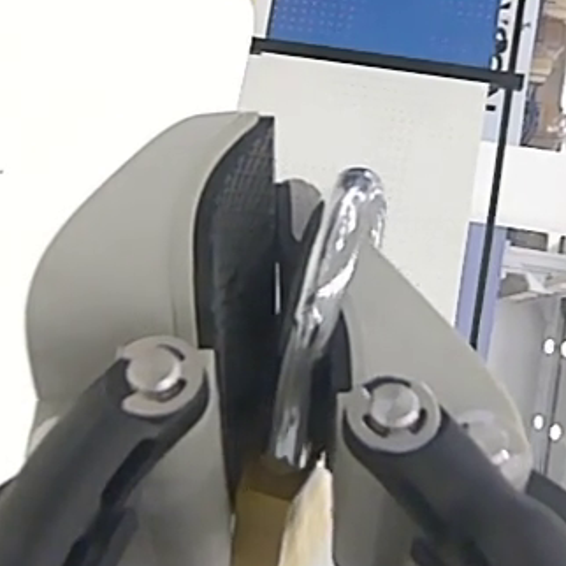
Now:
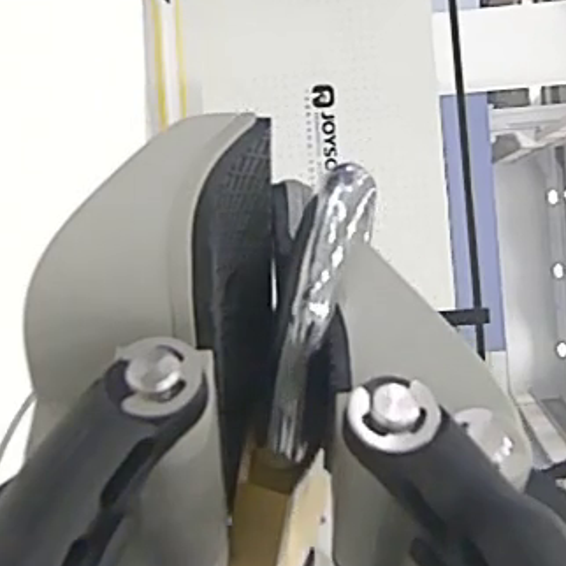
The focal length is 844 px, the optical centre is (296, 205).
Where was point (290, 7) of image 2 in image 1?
[345, 105]
